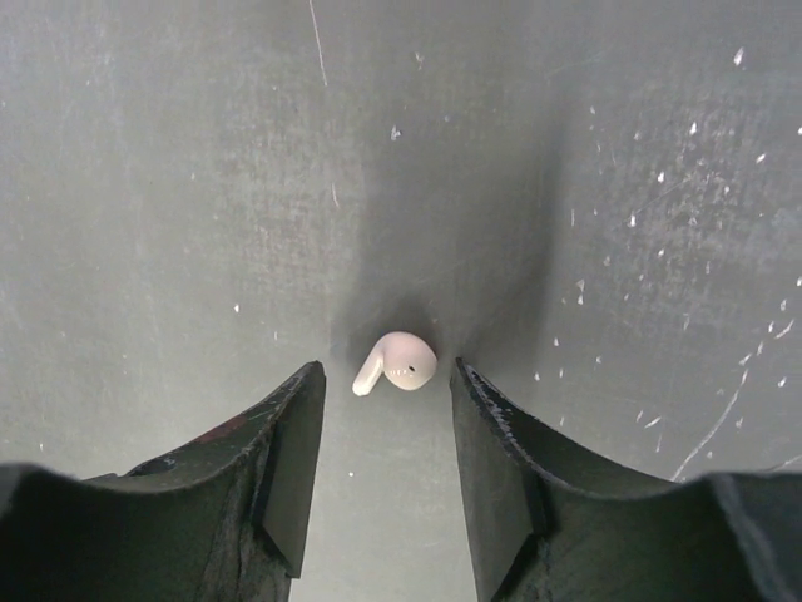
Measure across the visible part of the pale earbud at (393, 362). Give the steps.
Actual size ≈ 2.3 cm
Opposite edges: (364, 365), (435, 358)
Size in pixels = √((435 − 364)² + (365 − 358)²) = 71 px
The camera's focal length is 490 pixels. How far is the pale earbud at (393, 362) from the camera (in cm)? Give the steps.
Distance from the camera = focal length × actual size / size in pixels = 490 × 2.3 / 71 = 15.9 cm
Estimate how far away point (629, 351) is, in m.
0.135
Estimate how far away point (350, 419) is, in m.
0.170
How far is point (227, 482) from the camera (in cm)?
6.6
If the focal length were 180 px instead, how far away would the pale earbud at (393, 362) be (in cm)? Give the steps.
Distance from the camera = focal length × actual size / size in pixels = 180 × 2.3 / 71 = 5.8 cm
